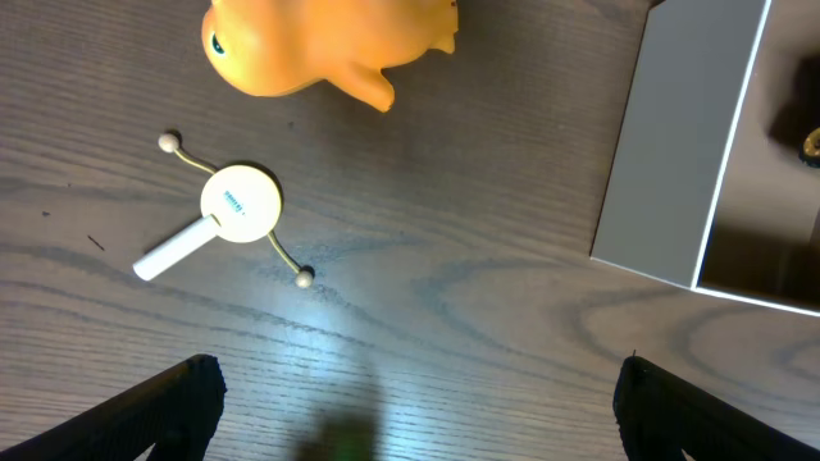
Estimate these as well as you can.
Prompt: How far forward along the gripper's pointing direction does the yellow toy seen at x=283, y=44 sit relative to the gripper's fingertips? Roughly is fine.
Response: 16 centimetres or so.

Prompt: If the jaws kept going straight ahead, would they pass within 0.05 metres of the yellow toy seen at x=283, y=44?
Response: no

